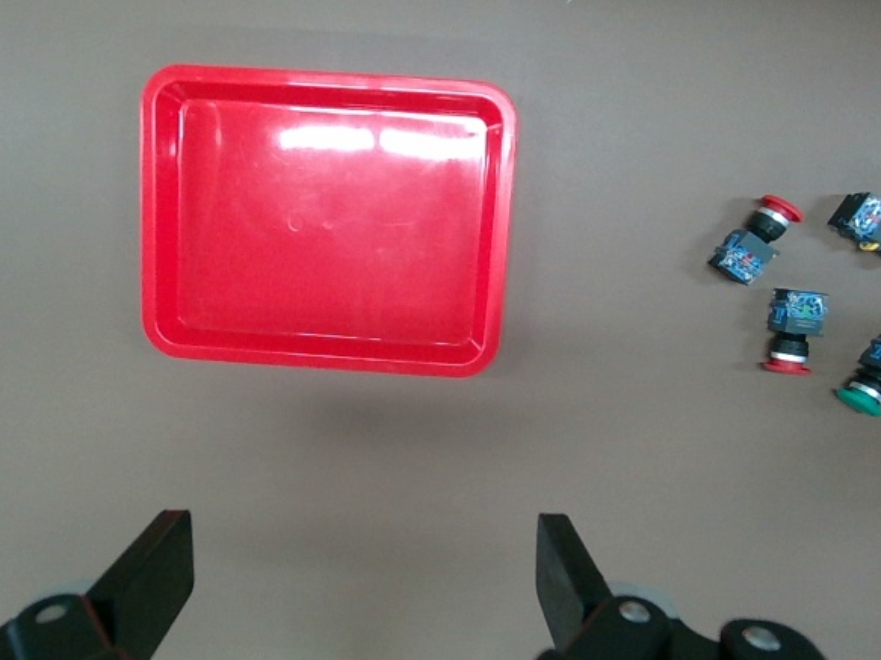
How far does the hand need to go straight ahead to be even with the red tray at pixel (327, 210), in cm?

39.7

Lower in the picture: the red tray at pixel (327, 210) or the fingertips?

the fingertips

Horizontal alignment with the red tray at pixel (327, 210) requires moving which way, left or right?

left

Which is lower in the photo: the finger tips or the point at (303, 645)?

the point at (303, 645)

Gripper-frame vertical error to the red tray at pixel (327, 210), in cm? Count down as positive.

-11.6

